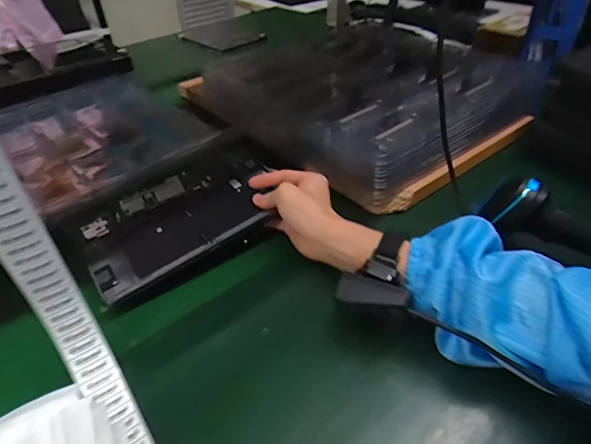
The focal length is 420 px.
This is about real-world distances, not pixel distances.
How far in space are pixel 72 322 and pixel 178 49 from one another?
1.019m

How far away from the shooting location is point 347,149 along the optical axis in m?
0.536

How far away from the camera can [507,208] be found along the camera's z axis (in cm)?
47.8

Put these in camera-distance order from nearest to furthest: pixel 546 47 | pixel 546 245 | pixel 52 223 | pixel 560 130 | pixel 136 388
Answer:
pixel 136 388
pixel 546 245
pixel 52 223
pixel 560 130
pixel 546 47

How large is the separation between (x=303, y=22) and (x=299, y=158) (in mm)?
816

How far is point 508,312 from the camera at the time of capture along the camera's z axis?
35.5 centimetres

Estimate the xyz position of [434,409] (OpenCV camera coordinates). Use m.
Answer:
(0.120, 0.162, 0.360)

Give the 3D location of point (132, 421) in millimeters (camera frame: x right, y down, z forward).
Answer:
(-139, 171, 356)

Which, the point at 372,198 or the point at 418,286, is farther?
the point at 372,198

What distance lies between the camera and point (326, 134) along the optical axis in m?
0.543

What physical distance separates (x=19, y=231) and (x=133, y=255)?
0.189 metres

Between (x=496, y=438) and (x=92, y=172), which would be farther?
(x=92, y=172)

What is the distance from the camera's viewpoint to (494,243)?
39.5cm

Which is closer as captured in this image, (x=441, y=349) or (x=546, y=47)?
(x=441, y=349)

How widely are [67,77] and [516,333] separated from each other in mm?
907

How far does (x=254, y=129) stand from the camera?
687mm

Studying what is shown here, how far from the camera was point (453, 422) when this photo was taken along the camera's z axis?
352mm

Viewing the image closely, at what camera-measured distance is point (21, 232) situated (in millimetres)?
298

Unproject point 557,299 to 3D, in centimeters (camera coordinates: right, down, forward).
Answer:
(21.0, 6.2, 33.4)

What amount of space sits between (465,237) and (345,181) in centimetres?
20.2

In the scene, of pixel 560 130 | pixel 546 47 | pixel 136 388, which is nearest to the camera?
pixel 136 388

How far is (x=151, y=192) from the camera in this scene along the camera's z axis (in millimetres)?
557

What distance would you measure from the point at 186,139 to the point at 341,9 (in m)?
0.740
